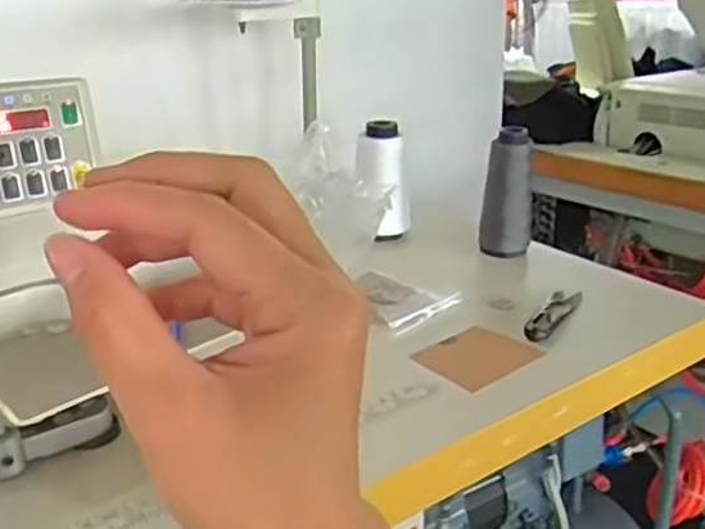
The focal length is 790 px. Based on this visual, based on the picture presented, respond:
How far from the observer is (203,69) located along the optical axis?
0.957m

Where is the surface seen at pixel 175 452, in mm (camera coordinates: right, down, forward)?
(-45, 48, 201)

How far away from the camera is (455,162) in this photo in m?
1.086

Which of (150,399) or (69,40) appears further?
(69,40)

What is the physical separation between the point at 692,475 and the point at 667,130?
48.9 cm

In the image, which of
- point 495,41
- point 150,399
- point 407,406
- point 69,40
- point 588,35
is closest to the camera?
point 150,399

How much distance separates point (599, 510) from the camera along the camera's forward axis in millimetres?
1109

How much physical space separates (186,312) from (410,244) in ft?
1.761

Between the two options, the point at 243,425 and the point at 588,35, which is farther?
the point at 588,35

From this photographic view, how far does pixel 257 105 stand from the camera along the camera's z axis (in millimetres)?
996

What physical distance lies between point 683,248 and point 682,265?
0.050 metres

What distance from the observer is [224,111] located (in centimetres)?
97.8

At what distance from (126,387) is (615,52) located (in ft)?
4.780

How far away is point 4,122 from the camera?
0.418m

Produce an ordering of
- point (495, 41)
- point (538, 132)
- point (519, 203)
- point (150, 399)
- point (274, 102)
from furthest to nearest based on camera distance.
1. point (538, 132)
2. point (495, 41)
3. point (274, 102)
4. point (519, 203)
5. point (150, 399)

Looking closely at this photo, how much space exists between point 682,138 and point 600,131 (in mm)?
146

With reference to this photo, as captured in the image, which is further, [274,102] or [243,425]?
[274,102]

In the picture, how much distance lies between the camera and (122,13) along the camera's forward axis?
0.905 meters

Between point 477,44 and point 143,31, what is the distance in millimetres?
476

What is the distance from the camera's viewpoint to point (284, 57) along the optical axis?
3.342 feet

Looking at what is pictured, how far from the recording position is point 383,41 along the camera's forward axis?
3.413 ft

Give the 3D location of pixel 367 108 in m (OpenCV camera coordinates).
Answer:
(0.021, -0.211, 1.075)

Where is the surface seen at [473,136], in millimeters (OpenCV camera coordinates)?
(172, -182, 1140)
